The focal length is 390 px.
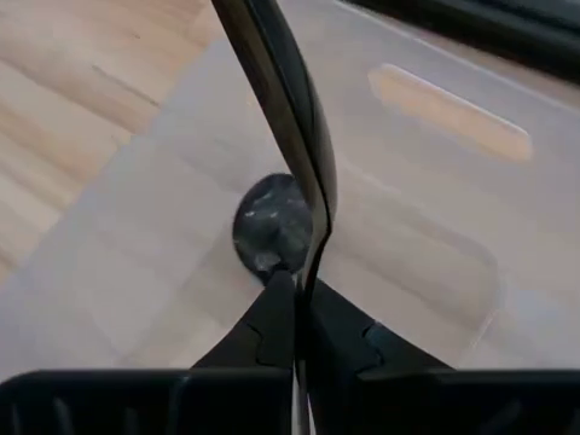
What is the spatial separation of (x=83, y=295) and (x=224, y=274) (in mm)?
72

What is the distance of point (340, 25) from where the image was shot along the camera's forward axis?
0.23 meters

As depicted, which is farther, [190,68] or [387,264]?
[190,68]

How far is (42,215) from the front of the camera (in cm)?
20.2

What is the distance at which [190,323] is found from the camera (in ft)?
0.58

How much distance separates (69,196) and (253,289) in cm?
11.5

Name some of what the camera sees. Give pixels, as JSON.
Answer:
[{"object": "dark spoon", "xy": [284, 115]}]

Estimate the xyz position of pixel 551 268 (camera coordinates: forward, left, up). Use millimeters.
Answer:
(176, -113, -22)

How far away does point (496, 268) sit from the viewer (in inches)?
6.99

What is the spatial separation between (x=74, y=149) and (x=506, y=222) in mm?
227

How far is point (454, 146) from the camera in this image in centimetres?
19.8

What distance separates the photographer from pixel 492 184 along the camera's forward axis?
190 millimetres

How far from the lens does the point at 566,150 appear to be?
19.3 cm

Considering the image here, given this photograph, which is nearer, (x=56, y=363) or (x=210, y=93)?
(x=56, y=363)

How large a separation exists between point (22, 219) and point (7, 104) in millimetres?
80

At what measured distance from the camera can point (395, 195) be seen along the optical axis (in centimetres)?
19.2

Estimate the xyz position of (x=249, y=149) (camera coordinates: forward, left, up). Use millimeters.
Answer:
(206, 22, 36)
